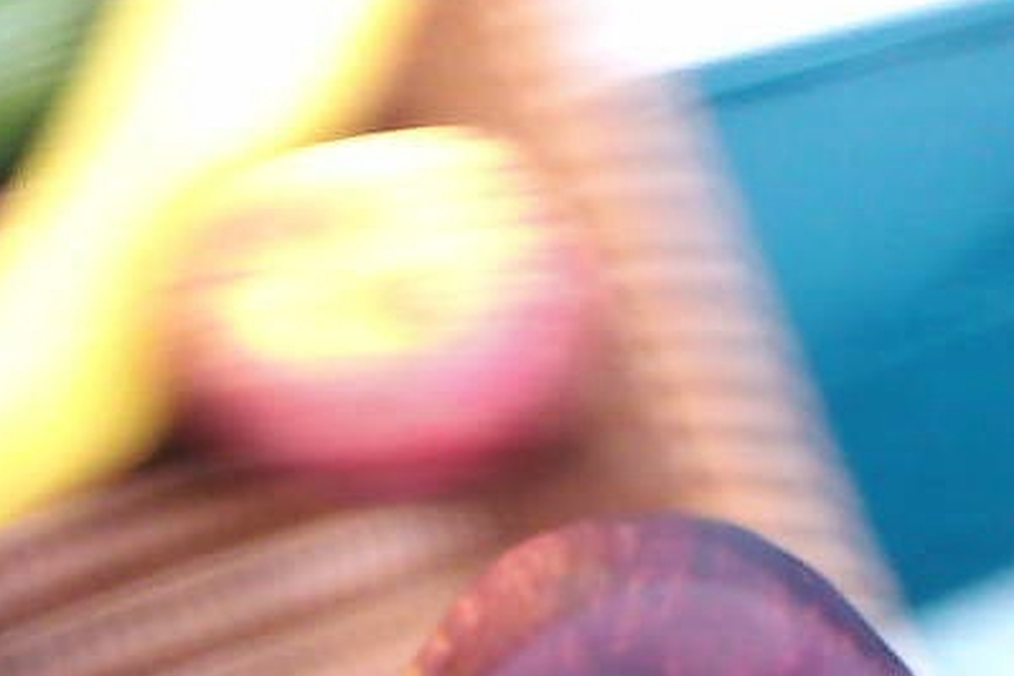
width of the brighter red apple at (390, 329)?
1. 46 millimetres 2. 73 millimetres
2
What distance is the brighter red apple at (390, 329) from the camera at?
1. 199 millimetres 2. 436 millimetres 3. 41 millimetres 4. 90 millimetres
1
